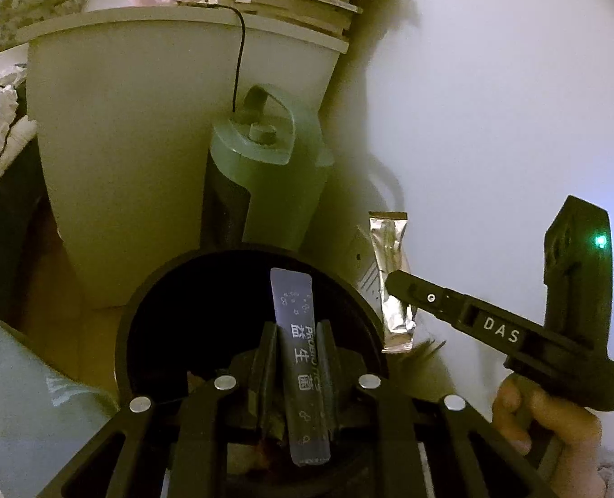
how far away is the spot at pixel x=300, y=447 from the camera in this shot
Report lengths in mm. 89 millimeters.
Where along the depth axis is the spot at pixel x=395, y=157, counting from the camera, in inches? 16.9 inches.
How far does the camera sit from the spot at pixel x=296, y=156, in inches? 13.3 inches.
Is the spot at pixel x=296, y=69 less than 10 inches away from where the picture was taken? No.
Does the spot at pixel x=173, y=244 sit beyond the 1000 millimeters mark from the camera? No.
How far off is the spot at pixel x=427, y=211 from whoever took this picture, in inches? 15.4 inches.
